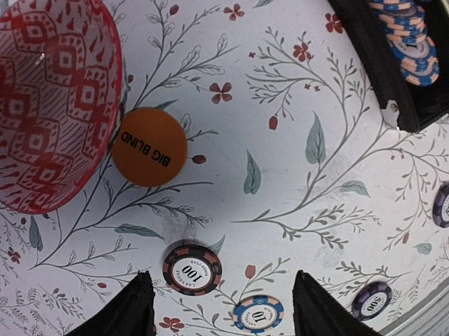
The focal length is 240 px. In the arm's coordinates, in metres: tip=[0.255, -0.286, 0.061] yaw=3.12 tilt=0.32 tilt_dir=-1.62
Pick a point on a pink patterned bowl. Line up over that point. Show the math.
Pink patterned bowl: at (61, 52)
Where the gripper would land: (222, 234)
Offset right in the picture ≈ -0.103 m
Offset up in the picture ≈ 0.119 m
Picture right, in the arm's axes = (cos(yaw), sin(yaw)) = (cos(3.12), sin(3.12)) = (-1.000, 0.022)
Picture up, in the arm's axes = (-sin(yaw), cos(yaw)) = (-0.022, -1.000)
Move = offset right · picture right + offset up · picture up = -0.103 · (-1.000, 0.022) + 0.119 · (-0.022, -1.000) = (0.100, -0.121) m
Target = tip + move = (0.255, -0.286) + (0.100, -0.121) = (0.355, -0.407) m
Length of the move = √(0.100² + (-0.121)²) = 0.157 m
Lined up already (within 0.02 m)? 0.157 ≥ 0.02, so no
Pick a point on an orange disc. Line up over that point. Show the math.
Orange disc: at (150, 147)
Where the gripper would land: (222, 234)
Offset right in the picture ≈ -0.043 m
Offset up in the picture ≈ 0.056 m
Picture right, in the arm's axes = (cos(yaw), sin(yaw)) = (cos(3.12), sin(3.12)) = (-1.000, 0.022)
Picture up, in the arm's axes = (-sin(yaw), cos(yaw)) = (-0.022, -1.000)
Move = offset right · picture right + offset up · picture up = -0.043 · (-1.000, 0.022) + 0.056 · (-0.022, -1.000) = (0.042, -0.057) m
Target = tip + move = (0.255, -0.286) + (0.042, -0.057) = (0.297, -0.343) m
Length of the move = √(0.042² + (-0.057)²) = 0.071 m
Lined up already (within 0.02 m)? 0.071 ≥ 0.02, so no
